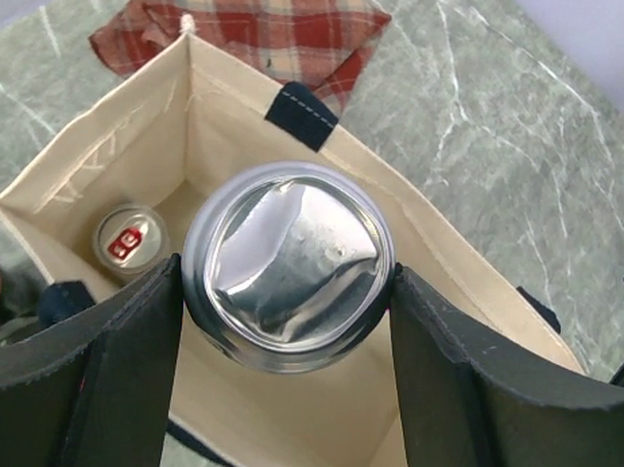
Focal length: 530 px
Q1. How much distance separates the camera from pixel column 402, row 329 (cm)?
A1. approximately 12.3 cm

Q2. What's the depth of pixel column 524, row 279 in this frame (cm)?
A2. approximately 58.4 cm

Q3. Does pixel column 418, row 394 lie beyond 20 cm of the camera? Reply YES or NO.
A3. NO

